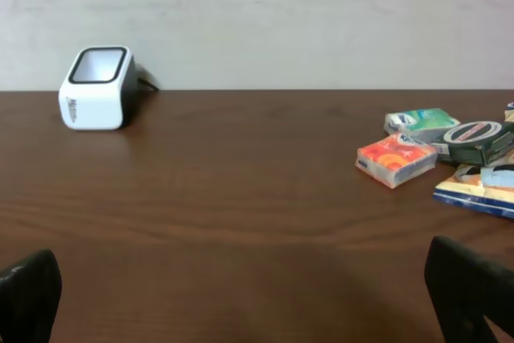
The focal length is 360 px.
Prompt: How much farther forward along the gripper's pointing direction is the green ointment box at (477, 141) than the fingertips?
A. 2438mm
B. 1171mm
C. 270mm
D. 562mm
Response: C

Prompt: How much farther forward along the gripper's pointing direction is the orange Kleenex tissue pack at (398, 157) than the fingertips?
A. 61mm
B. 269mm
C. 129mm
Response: B

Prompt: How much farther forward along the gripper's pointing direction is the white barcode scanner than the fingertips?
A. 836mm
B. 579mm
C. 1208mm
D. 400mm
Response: D

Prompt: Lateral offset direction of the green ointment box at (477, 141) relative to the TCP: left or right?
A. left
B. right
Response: B

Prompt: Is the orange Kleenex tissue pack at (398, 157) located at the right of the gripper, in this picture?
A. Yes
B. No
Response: A

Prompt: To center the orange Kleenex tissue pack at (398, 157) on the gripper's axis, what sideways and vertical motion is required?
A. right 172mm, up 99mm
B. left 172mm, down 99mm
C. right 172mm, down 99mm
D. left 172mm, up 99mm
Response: C

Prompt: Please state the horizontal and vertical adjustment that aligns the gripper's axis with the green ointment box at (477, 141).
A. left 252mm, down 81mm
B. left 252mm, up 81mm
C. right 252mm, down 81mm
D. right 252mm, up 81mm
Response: C

